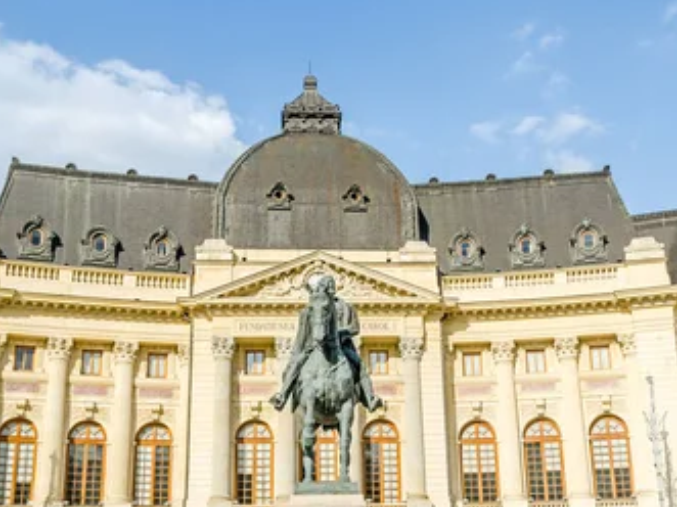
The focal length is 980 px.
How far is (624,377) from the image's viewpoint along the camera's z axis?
49.6 meters

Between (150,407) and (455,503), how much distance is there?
52.3 ft

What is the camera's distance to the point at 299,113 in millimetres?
59396

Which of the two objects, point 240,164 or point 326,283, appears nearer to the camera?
point 326,283

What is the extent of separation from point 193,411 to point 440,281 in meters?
14.5

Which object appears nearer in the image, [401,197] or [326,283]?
[326,283]

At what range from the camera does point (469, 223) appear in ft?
184

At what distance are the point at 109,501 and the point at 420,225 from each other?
22226 millimetres

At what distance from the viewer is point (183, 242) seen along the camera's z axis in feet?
178

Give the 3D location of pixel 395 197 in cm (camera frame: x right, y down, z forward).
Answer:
(313, -307, 5391)

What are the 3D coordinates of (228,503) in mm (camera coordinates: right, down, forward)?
(-5227, 11858, 46062)

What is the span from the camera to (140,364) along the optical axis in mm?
50200

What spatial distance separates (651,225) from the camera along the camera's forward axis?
56.9 m

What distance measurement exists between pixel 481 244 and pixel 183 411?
61.9 ft

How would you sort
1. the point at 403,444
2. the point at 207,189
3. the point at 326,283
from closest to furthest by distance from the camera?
1. the point at 326,283
2. the point at 403,444
3. the point at 207,189

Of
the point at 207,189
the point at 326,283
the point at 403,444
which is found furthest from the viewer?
the point at 207,189

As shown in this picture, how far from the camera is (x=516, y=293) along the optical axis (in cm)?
5123

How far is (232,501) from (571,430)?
56.2ft

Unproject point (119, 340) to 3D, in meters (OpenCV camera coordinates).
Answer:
(-11.07, 4.40, 49.42)

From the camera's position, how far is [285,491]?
46.5m

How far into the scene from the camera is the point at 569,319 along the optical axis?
50.5 meters

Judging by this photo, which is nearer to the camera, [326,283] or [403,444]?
[326,283]

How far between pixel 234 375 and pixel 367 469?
8134mm
